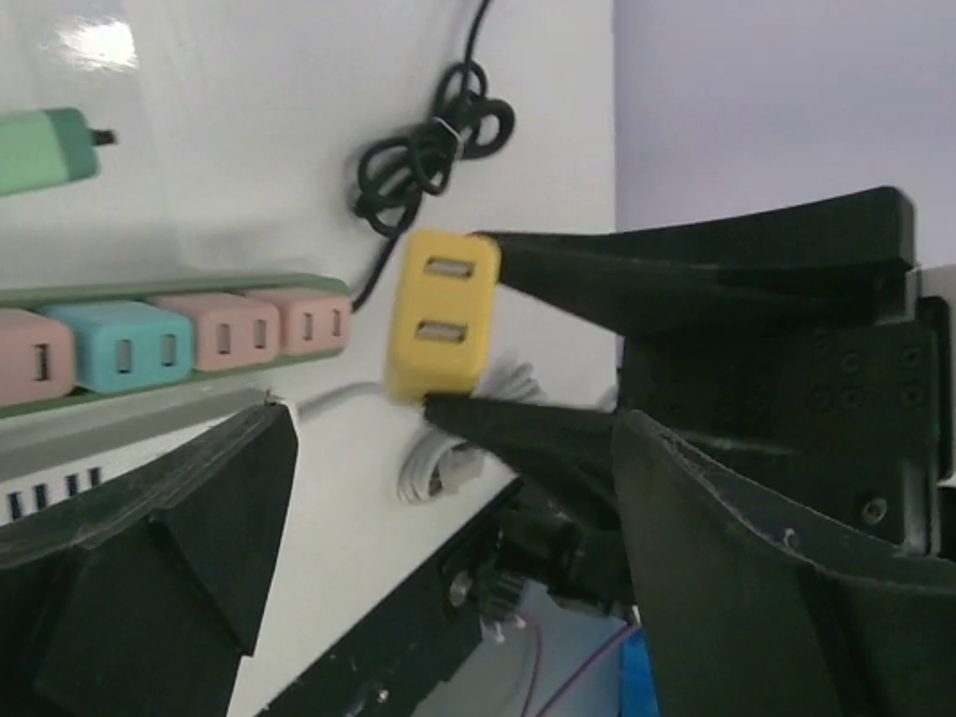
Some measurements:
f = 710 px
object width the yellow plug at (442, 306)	25 millimeters
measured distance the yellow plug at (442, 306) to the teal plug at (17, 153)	175 millimeters
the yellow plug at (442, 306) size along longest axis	42 millimeters
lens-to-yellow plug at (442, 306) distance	184 millimeters
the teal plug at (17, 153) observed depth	245 millimeters
